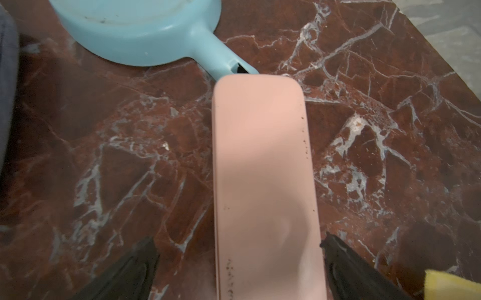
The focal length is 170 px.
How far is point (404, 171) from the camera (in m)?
0.174
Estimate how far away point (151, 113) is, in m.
0.145
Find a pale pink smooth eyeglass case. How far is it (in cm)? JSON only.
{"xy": [269, 259], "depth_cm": 10.4}
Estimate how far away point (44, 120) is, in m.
0.131
